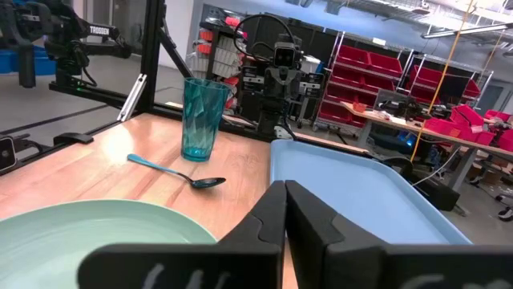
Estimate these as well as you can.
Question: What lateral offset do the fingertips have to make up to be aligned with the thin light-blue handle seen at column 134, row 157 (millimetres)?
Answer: Left by 238 millimetres.

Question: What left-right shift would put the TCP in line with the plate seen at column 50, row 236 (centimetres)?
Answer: Left by 22.4 centimetres.

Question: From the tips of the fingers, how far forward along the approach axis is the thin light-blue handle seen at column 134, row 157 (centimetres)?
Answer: ~34.1 centimetres.

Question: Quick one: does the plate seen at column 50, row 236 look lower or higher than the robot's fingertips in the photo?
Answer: Lower.

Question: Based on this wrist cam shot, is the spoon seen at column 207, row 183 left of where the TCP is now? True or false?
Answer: True.

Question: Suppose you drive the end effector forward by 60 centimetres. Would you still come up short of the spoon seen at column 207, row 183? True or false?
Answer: False.

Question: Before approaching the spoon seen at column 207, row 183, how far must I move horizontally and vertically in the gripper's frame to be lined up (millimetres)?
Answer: Left by 94 millimetres / down by 152 millimetres.

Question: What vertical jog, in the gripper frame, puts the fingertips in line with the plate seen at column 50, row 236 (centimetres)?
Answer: Down by 12.5 centimetres.

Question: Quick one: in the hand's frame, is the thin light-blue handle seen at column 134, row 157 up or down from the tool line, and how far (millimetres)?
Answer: Down by 132 millimetres.

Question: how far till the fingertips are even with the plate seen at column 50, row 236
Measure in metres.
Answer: ~0.119 metres.

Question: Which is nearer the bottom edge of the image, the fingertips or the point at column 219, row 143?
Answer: The fingertips.

